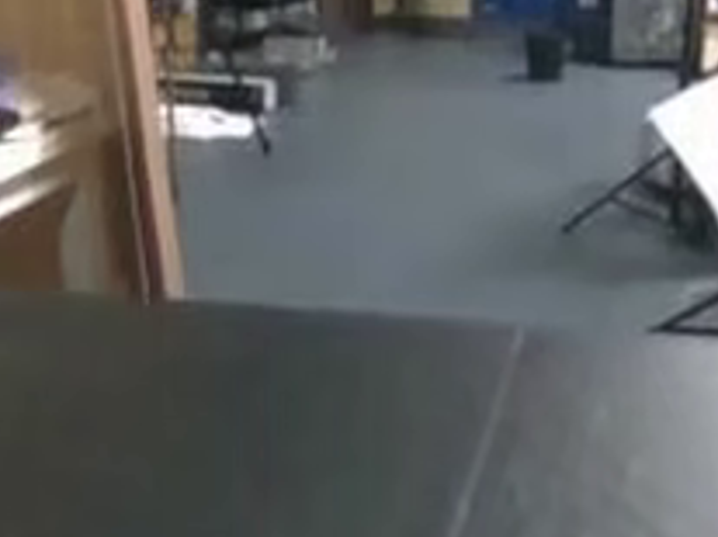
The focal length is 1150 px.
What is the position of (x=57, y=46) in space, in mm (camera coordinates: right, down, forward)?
(-401, -295, 1581)

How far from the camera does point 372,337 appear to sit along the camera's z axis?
0.650 m

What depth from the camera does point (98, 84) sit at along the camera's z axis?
1399mm

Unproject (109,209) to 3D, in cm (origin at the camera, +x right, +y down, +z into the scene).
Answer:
(-28.7, -6.6, 135.6)

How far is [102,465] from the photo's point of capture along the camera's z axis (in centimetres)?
52.3

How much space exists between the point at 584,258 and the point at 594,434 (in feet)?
9.176

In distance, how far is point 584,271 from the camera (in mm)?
3176

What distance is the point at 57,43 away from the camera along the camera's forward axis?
1.579 metres

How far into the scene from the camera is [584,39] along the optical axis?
6488mm

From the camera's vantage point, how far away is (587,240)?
134.22 inches

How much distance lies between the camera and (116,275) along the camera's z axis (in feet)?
4.539

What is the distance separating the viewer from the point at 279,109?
5.289m

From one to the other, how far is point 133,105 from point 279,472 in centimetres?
74.2

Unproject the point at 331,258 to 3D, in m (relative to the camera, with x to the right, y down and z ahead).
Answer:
(-0.074, -0.026, 3.361)

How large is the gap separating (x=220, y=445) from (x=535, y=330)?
20.6 centimetres

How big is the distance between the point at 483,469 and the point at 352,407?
89mm
